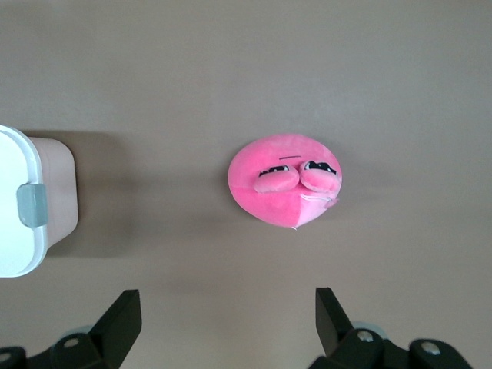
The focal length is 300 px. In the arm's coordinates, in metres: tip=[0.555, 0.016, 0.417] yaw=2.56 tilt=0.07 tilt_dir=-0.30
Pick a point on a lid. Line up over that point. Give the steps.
Lid: pixel (23, 191)
Spot straight below the gripper: (251, 198)
Gap right in the picture ≈ -0.335 m
Gap up in the picture ≈ 0.017 m
Picture right, in the arm's axes = (cos(yaw), sin(yaw)) = (cos(2.56), sin(2.56)) = (-0.836, 0.549)
Picture up, in the arm's axes = (-sin(yaw), cos(yaw)) = (-0.549, -0.836)
Move = gap right × picture right + gap up × picture up = -0.335 × (-0.836, 0.549) + 0.017 × (-0.549, -0.836) = (0.271, -0.198) m
Target = tip + move = (0.555, 0.016) + (0.271, -0.198) = (0.826, -0.182) m
Length of the move = √(0.271² + (-0.198)²) = 0.336 m
Lined up before the move (within 0.02 m)? 0.336 ≥ 0.02, so no
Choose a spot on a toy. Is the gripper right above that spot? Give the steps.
Toy: pixel (284, 178)
Spot straight below the gripper: (251, 198)
Gap right in the picture ≈ 0.047 m
Gap up in the picture ≈ 0.038 m
Picture right, in the arm's axes = (cos(yaw), sin(yaw)) = (cos(2.56), sin(2.56)) = (-0.836, 0.549)
Picture up, in the arm's axes = (-sin(yaw), cos(yaw)) = (-0.549, -0.836)
Move = gap right × picture right + gap up × picture up = 0.047 × (-0.836, 0.549) + 0.038 × (-0.549, -0.836) = (-0.060, -0.006) m
Target = tip + move = (0.555, 0.016) + (-0.060, -0.006) = (0.495, 0.010) m
Length of the move = √((-0.060)² + (-0.006)²) = 0.060 m
Lined up (within 0.02 m)? 0.060 ≥ 0.02, so no
